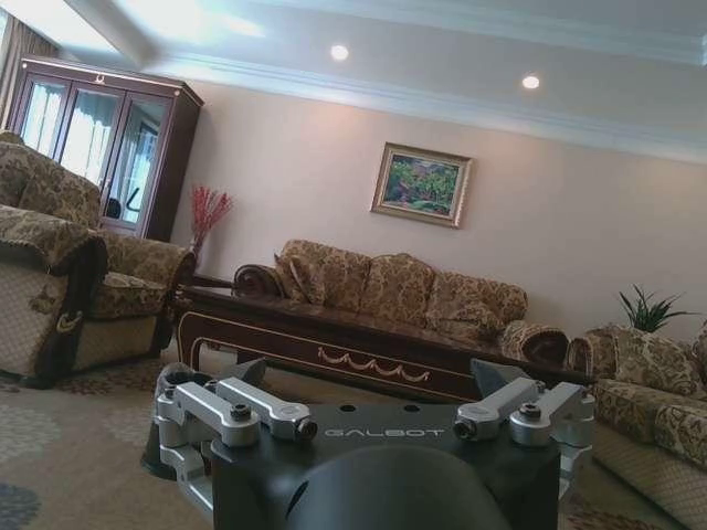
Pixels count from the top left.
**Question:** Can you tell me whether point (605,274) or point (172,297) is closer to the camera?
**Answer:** Point (172,297)

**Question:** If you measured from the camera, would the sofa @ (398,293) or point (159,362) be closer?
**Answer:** Point (159,362)

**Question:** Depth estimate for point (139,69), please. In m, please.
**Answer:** 4.20 m

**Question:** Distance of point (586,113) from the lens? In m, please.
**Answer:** 3.69 m

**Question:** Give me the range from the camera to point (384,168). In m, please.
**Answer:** 3.93 m

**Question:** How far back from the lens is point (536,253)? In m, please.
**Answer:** 3.76 m

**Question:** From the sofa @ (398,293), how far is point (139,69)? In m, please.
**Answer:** 3.33 m

